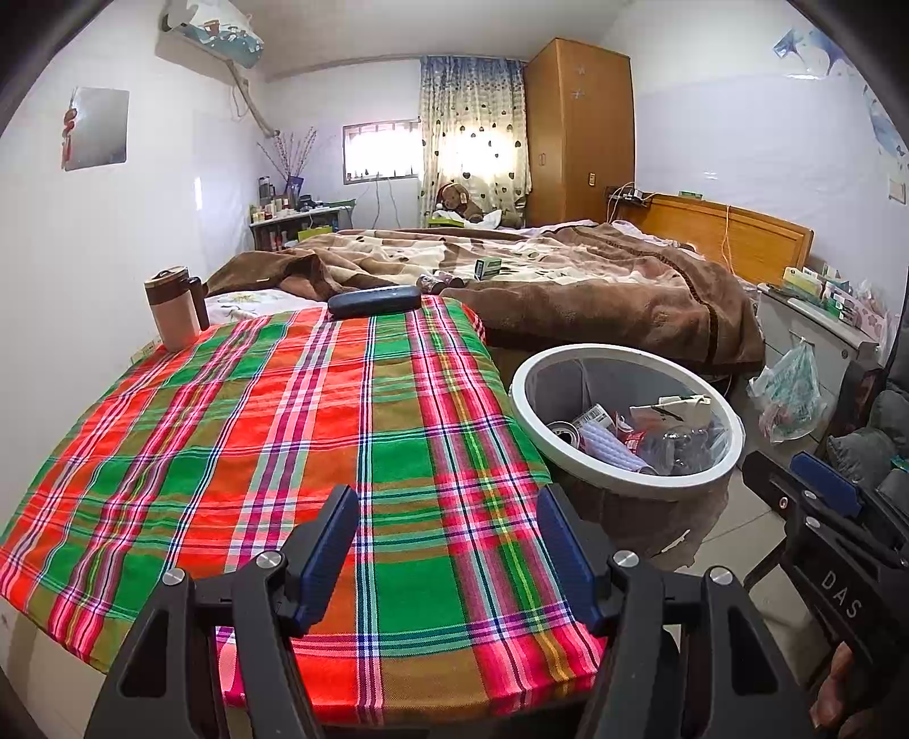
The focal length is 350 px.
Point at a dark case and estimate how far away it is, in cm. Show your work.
Pixel: (375, 300)
Edges: (328, 308), (421, 296)
Span in the image = √((421 − 328)² + (308 − 296)²) = 94 px
Real span ≈ 14.4 cm
Depth = focal length × real span / span in the image = 350 × 14.4 / 94 = 53.6 cm
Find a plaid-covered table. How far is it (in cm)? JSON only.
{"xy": [319, 432], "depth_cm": 27.2}
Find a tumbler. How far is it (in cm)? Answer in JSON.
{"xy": [171, 313], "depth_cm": 42.0}
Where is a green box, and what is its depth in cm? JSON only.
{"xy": [487, 266], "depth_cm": 92.9}
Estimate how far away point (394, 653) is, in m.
0.128
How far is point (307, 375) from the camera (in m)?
0.353
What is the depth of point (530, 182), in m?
2.311
